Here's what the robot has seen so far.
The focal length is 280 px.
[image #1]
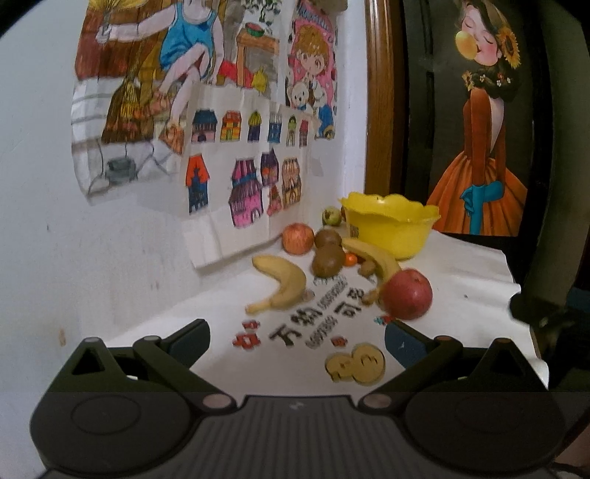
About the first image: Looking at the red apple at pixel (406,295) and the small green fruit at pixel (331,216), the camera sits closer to the red apple.
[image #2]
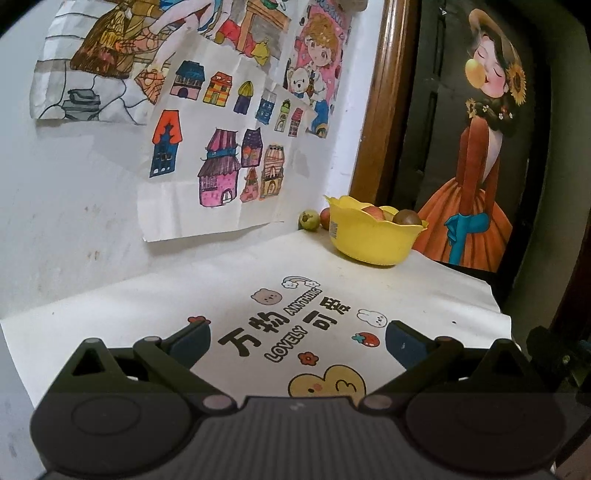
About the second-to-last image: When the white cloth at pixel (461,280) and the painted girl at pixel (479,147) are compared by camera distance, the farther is the painted girl.
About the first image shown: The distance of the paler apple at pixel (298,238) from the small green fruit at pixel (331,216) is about 23.4 centimeters.
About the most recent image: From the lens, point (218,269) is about 36.9 centimeters away.
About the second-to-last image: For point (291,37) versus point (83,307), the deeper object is point (291,37).
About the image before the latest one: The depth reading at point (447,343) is 8.9 centimeters.
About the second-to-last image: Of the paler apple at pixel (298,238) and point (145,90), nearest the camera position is point (145,90).
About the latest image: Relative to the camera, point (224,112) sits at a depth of 33.5 centimeters.
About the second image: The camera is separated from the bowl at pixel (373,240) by 47.5 centimeters.
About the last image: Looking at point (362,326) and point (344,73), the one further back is point (344,73).
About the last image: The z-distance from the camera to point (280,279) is 38.8 centimeters.
